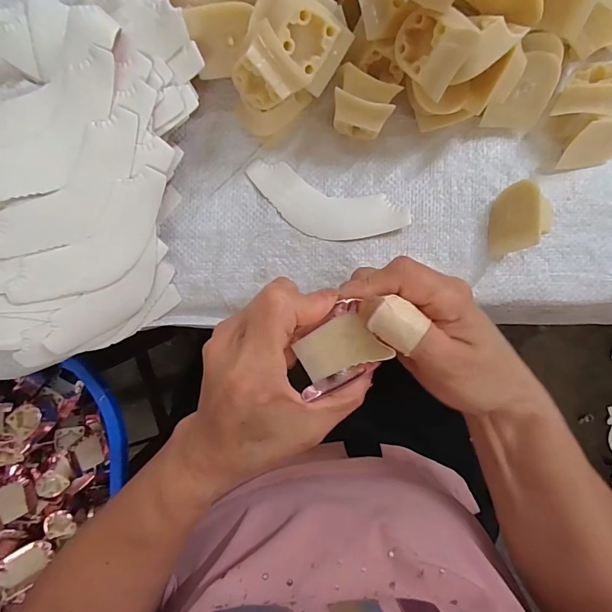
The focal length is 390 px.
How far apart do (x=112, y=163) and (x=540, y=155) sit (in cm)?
28.9

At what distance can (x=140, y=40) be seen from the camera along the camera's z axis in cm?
23.0

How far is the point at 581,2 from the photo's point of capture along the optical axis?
22.1 cm

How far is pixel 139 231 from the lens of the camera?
254 millimetres

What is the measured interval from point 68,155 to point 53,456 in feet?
1.141

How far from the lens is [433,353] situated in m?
0.188

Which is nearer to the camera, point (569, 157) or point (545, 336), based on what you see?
point (569, 157)

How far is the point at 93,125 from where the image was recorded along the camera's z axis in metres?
0.232

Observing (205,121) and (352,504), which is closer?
(352,504)

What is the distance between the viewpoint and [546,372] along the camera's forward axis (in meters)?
0.985

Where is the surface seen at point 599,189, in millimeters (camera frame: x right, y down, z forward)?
(211, -84, 284)

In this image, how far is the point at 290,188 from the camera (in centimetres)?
28.1

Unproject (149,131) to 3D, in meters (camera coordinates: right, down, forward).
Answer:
(-0.094, -0.105, 0.238)

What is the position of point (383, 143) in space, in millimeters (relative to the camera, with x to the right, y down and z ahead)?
(56, -116, 282)

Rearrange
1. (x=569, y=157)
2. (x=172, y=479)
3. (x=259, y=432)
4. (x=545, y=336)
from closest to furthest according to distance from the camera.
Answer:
(x=259, y=432)
(x=172, y=479)
(x=569, y=157)
(x=545, y=336)

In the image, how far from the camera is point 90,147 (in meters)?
0.234

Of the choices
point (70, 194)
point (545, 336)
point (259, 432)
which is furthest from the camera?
point (545, 336)

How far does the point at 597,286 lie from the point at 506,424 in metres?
0.137

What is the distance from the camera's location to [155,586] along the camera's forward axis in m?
0.236

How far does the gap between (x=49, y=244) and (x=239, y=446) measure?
6.85 inches

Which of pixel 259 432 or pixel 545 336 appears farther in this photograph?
pixel 545 336

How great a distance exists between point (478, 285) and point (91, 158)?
0.871 ft

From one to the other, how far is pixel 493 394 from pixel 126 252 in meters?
0.234
